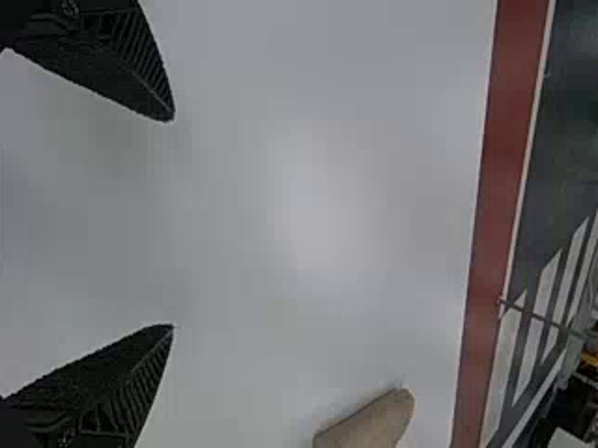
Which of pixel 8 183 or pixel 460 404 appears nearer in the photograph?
pixel 8 183

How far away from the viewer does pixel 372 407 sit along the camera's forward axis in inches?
20.63

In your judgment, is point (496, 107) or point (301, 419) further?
point (496, 107)

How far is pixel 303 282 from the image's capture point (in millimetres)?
374

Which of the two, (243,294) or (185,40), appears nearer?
(185,40)

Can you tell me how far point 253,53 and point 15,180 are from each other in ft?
0.507

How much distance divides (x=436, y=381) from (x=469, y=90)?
1.569 ft

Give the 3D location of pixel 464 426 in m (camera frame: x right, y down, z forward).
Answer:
(1.598, 1.961, 3.765)

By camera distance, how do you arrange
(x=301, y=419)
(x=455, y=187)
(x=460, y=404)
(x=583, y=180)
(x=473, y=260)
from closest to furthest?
(x=301, y=419)
(x=455, y=187)
(x=473, y=260)
(x=460, y=404)
(x=583, y=180)

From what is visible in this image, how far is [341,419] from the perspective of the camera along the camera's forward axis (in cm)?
49.7

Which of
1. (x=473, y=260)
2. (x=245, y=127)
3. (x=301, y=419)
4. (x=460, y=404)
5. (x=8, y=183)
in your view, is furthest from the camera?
(x=460, y=404)

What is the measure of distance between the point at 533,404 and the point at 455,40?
692.7 centimetres

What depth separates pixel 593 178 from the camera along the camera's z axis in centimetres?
426.9

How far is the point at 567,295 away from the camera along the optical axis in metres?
5.138

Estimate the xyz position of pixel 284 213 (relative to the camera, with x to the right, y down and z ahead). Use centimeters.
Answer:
(-1.1, -0.8, 33.3)

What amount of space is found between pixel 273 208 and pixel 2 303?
176 mm

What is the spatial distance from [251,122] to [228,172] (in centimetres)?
3.9

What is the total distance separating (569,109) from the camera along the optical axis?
3087 millimetres

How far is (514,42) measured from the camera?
7.101ft

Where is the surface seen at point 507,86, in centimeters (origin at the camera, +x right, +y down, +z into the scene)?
(122.2, -80.7, 225.8)

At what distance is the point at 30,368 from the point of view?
243mm

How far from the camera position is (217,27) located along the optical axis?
0.250m

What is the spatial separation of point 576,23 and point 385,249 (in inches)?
128.43
